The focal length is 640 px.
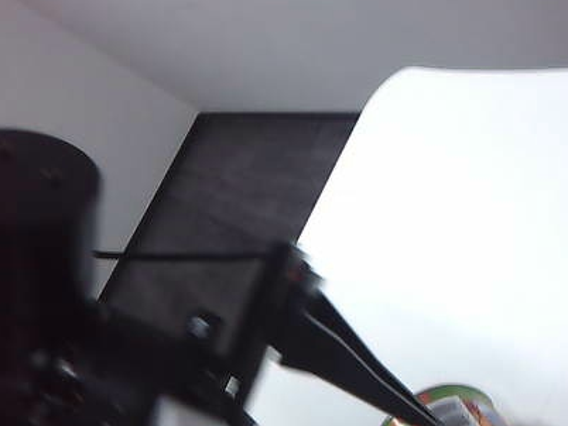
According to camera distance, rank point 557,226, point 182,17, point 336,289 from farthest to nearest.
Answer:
point 182,17
point 336,289
point 557,226

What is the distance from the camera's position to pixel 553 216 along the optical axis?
38.3 centimetres

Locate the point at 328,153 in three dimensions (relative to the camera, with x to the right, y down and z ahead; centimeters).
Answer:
(13.4, -18.0, 192.8)

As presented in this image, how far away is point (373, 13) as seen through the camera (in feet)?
4.185

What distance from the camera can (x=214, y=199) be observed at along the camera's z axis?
8.236 ft

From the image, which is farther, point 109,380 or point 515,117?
point 515,117

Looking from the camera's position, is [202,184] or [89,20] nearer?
[89,20]

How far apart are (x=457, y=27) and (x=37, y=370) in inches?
42.70

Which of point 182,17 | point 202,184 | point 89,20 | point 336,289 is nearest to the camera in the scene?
point 336,289

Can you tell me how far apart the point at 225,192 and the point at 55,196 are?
87.77 inches

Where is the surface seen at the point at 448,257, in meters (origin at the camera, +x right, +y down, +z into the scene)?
(0.115, 0.031, 0.443)

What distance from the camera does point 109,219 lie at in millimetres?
2707

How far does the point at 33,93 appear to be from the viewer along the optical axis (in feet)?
8.037

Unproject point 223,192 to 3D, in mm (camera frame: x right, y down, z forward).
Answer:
(-228, -78, 2469)

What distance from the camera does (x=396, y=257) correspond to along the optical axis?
493 millimetres

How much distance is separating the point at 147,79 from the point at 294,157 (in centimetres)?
86.5

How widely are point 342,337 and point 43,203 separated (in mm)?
124

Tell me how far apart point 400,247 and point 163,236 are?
7.802ft

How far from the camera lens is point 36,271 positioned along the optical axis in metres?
0.233

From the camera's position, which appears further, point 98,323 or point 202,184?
point 202,184

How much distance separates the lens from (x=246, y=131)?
2.576 metres

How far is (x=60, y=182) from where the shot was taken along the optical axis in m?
0.239
